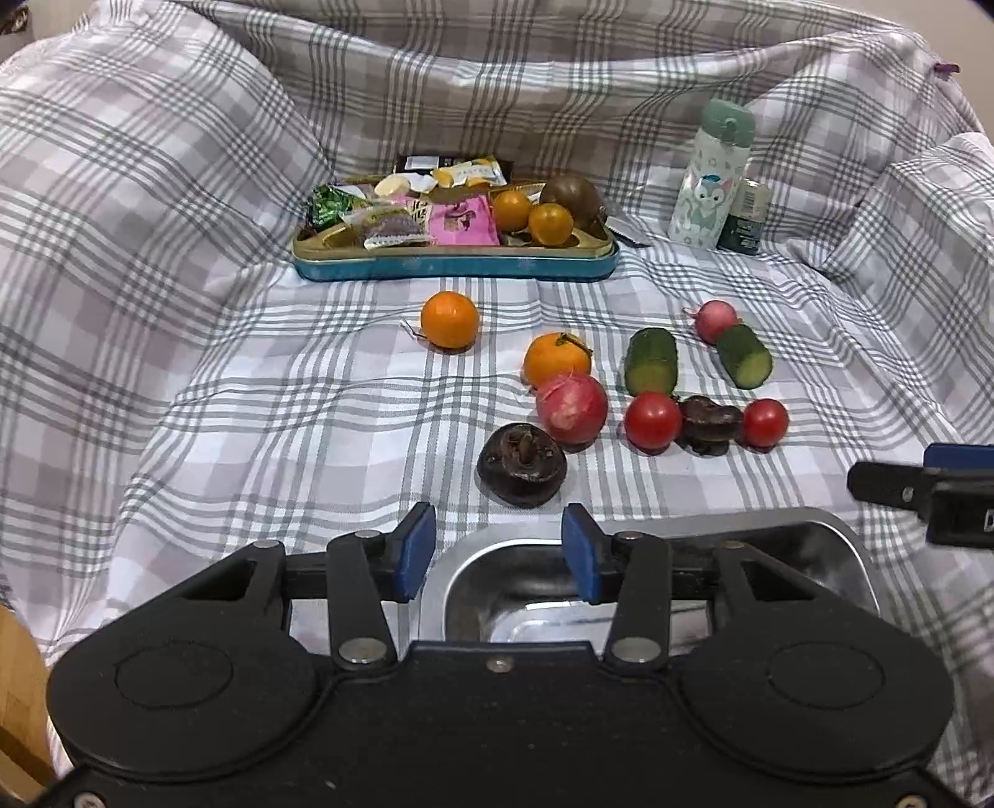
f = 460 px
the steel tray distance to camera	8.4 inches
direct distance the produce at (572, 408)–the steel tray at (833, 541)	7.1 inches
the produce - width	1.6 inches
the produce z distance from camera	9.7 inches
